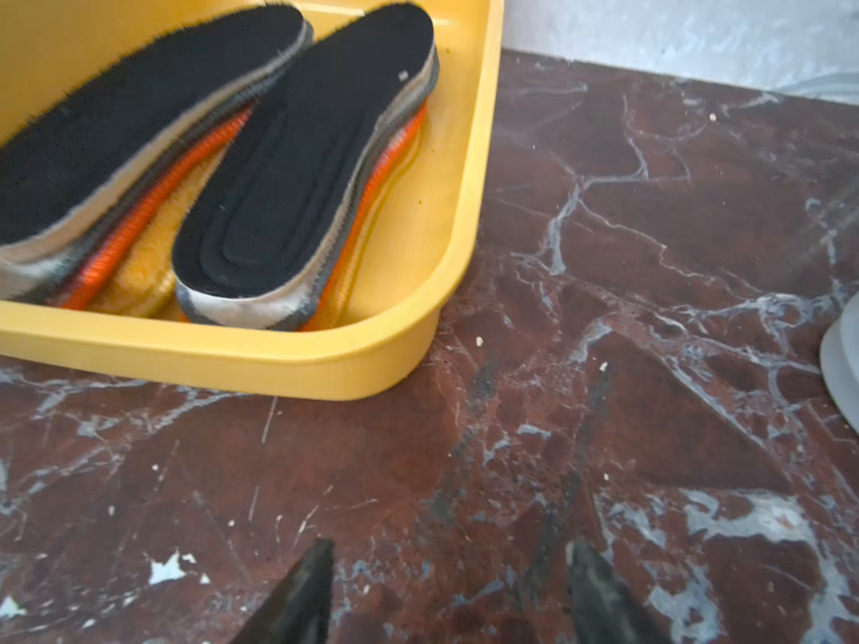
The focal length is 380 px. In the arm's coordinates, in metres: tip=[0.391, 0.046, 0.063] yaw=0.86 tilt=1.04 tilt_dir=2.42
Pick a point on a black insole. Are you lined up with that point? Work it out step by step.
Black insole: at (41, 174)
Going straight down, the gripper lands at: (442, 570)
Error right in the picture: about -0.186 m
Error up in the picture: about 0.139 m
Picture right, in the arm's axes = (cos(yaw), sin(yaw)) = (cos(0.86), sin(0.86)) = (0.652, 0.758)
Picture up, in the arm's axes = (-sin(yaw), cos(yaw)) = (-0.758, 0.652)
Move = error right * picture right + error up * picture up = -0.186 * (0.652, 0.758) + 0.139 * (-0.758, 0.652) = (-0.227, -0.050) m
Goal = tip + move = (0.391, 0.046) + (-0.227, -0.050) = (0.164, -0.004) m
Length of the move = sqrt((-0.227)^2 + (-0.050)^2) = 0.232 m
Lined up (within 0.02 m)? 0.232 >= 0.02, so no
